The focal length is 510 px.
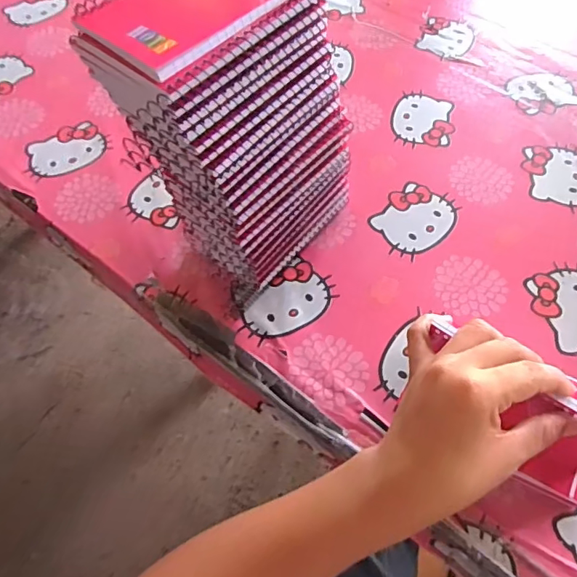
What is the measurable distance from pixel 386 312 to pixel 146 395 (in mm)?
1046

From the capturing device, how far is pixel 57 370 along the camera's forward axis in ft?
4.871

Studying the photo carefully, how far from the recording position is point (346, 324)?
0.455 meters

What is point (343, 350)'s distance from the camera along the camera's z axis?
1.458ft

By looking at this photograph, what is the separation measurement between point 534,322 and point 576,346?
40mm

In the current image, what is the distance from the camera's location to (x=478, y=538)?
1.186 feet

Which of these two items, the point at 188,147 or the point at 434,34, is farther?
the point at 434,34

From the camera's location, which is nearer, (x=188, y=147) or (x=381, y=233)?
(x=188, y=147)

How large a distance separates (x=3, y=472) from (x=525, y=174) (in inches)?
53.59

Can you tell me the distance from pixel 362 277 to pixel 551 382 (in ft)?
0.730

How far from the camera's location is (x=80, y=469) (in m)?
1.351

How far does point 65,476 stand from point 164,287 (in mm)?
1032

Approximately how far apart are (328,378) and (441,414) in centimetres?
17.2

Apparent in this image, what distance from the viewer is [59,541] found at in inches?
50.92

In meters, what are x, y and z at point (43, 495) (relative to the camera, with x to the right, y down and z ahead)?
(-0.533, 0.456, 1.343)

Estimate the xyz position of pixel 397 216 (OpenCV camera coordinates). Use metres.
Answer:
(0.114, -0.076, 0.500)

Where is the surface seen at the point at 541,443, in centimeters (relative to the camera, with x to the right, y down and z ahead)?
(14.7, 8.8, 28.3)

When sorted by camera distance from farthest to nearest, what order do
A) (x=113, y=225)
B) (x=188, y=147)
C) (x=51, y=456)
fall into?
(x=51, y=456) → (x=113, y=225) → (x=188, y=147)

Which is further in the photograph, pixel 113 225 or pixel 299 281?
pixel 113 225

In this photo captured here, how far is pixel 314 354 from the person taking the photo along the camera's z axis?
0.447 m

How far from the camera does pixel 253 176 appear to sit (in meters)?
0.372

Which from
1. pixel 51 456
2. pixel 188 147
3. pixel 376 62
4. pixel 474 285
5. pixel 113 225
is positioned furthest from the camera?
pixel 51 456

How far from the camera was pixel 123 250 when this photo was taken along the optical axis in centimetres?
52.7
